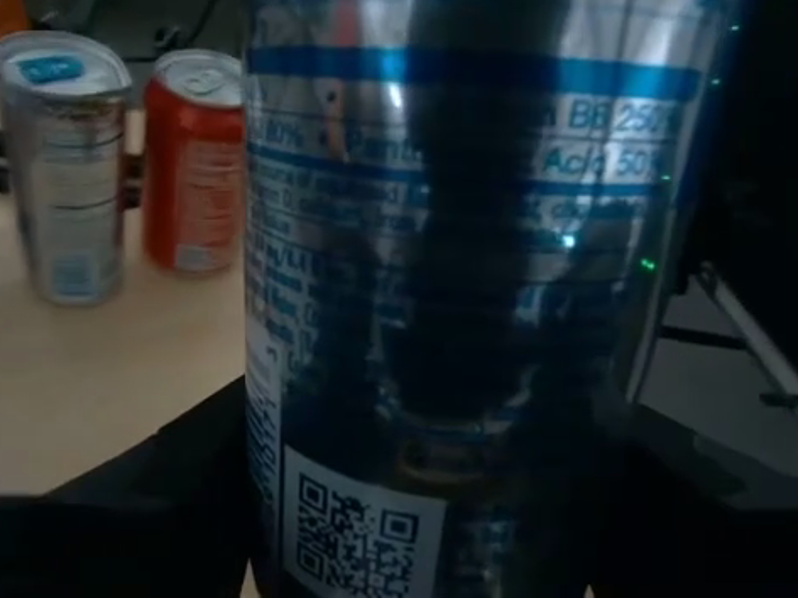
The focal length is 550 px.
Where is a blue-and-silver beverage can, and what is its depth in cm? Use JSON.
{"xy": [479, 124], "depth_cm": 5.1}
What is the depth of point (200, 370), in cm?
30.8
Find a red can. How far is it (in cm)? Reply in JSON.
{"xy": [193, 102], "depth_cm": 26.9}
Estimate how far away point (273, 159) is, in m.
0.061
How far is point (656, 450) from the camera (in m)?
0.070
